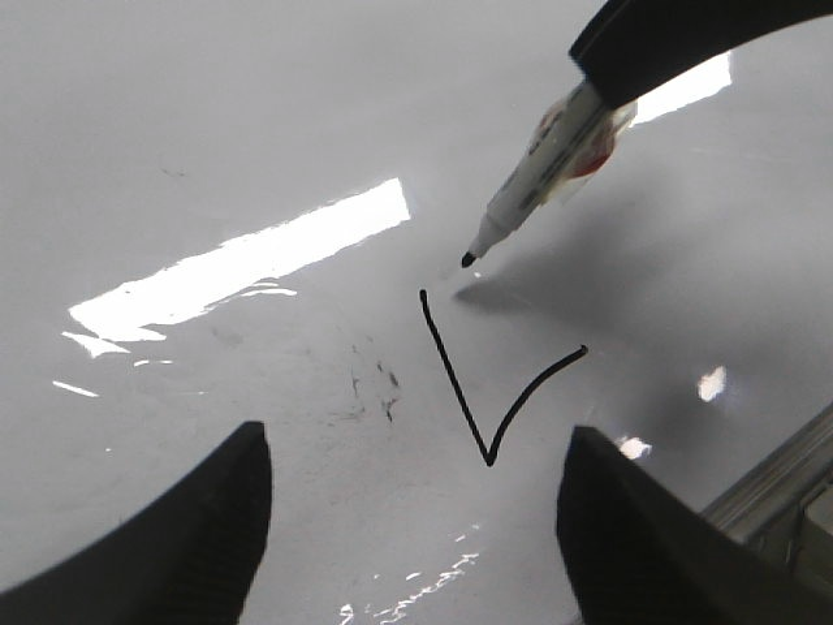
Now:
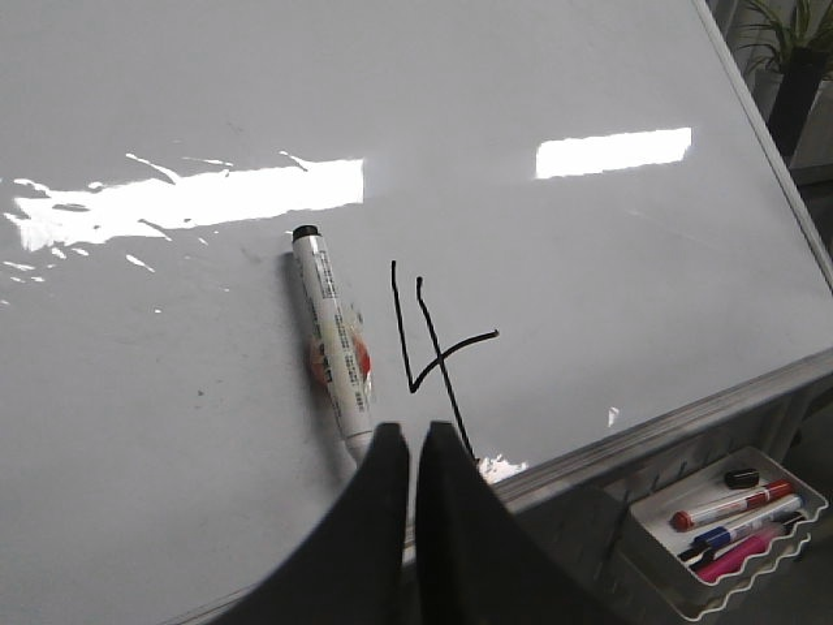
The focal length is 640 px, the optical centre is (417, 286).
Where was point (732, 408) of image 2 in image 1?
out of view
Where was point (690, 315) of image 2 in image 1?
[830, 256]
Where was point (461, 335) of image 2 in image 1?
[537, 366]
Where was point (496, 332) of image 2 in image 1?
[584, 348]
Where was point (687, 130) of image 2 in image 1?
hidden
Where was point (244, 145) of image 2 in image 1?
[188, 193]
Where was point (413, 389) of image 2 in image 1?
[490, 461]
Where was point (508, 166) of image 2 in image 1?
hidden
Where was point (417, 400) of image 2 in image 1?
[499, 474]
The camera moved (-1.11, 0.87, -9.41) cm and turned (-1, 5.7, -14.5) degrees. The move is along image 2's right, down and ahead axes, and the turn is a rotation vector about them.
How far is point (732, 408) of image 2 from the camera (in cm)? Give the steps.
Same point in image 1: out of view, so can't triangulate
Estimated depth ≈ 45.0 cm
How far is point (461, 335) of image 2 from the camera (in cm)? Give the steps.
Same point in image 1: (537, 366)
Lens distortion: small
Corrected for the turn = (537, 366) rotated by (1, -5.7, 14.5) degrees = (451, 373)
Shift in y = 373 - 335 = 38 px
Pixels from centre = 373 - 286 = 87 px
Depth = (focal length · move down - pixels from centre · move ahead) / shift = (640 · 0.87 - 87 · (-9.41)) / 38 = (556.8 - (-818.67)) / 38 = 1375.47 / 38 = 36.2 cm
